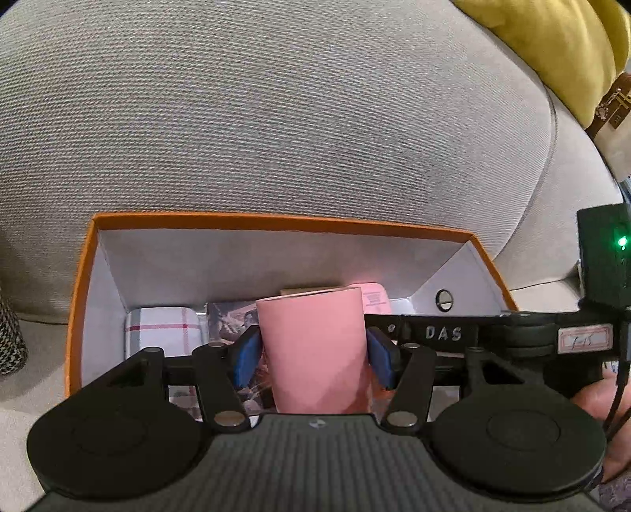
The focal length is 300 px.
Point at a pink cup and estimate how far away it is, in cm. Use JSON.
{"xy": [316, 350], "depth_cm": 12.0}
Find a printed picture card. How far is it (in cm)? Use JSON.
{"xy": [230, 321], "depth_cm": 20.2}
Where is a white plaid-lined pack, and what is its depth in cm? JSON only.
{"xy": [161, 329], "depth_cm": 17.9}
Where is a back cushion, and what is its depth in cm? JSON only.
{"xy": [276, 118], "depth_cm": 13.7}
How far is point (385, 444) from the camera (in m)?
0.05
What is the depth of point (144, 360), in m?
0.08
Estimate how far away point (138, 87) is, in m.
0.10
